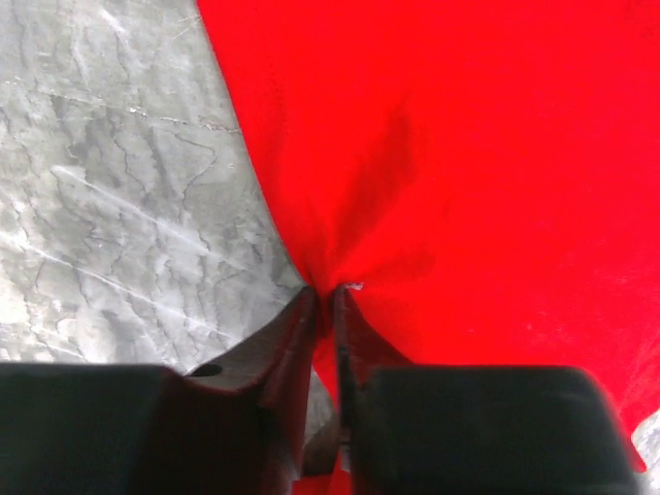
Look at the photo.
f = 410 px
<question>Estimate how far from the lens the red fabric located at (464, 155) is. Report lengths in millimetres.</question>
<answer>130 millimetres</answer>
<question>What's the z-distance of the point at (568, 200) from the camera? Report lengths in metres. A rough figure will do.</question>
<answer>0.14 metres</answer>
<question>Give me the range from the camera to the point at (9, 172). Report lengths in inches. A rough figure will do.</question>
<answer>4 inches</answer>
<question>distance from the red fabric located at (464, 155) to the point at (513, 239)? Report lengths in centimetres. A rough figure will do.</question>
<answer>4 centimetres</answer>
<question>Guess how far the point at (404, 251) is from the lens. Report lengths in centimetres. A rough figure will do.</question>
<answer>14 centimetres</answer>
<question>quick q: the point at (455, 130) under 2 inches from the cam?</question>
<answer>Nope</answer>
